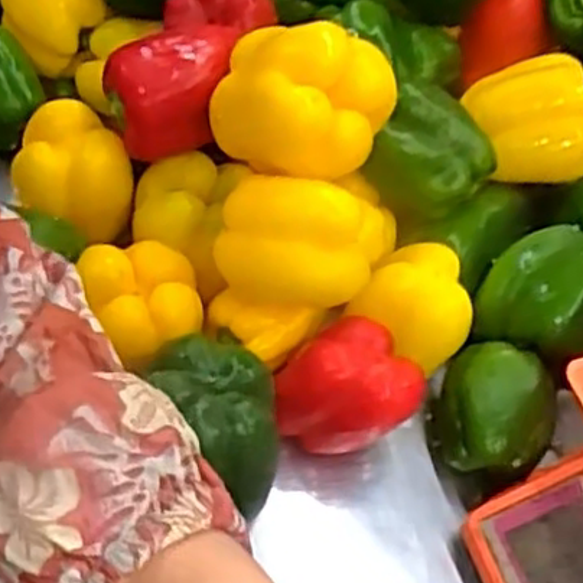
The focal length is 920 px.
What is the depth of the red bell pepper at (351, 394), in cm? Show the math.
Edges: (280, 434), (393, 342)
Real span ≈ 9.5 cm
Span in pixels = sqrt((393 - 280)^2 + (434 - 342)^2) = 146 px
Depth = focal length * real span / span in pixels = 920 * 9.5 / 146 = 59.9 cm
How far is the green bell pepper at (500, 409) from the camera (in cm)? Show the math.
Edges: (492, 341), (492, 478)
Real span ≈ 9.1 cm
Span in pixels = 478 - 341 = 137 px
Depth = focal length * real span / span in pixels = 920 * 9.1 / 137 = 61.1 cm
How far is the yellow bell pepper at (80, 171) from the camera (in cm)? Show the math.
Edges: (82, 102), (83, 241)
Real span ≈ 9.8 cm
Span in pixels = sqrt((83 - 82)^2 + (241 - 102)^2) = 139 px
Depth = focal length * real span / span in pixels = 920 * 9.8 / 139 = 64.9 cm
